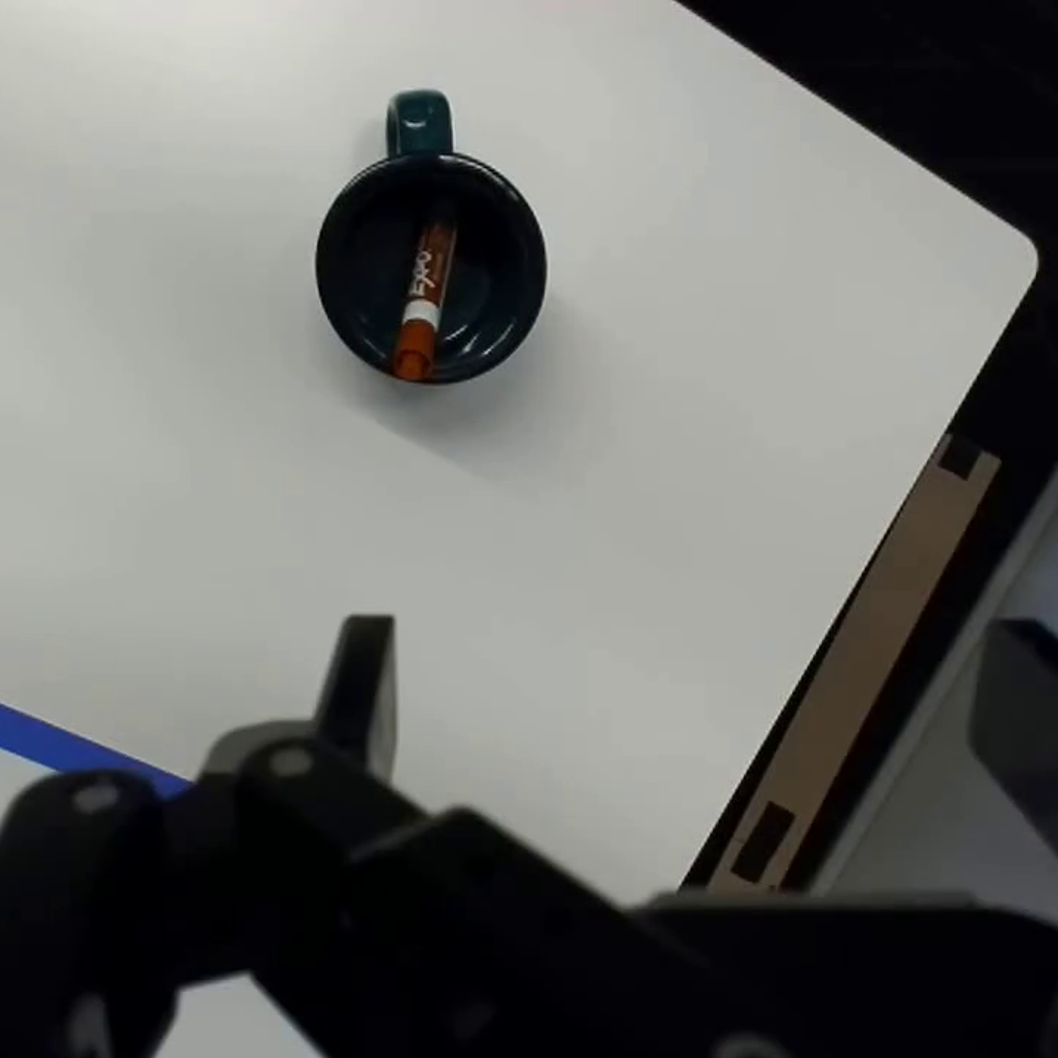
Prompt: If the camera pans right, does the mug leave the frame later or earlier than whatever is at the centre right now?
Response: earlier

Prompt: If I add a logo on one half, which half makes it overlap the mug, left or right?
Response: left

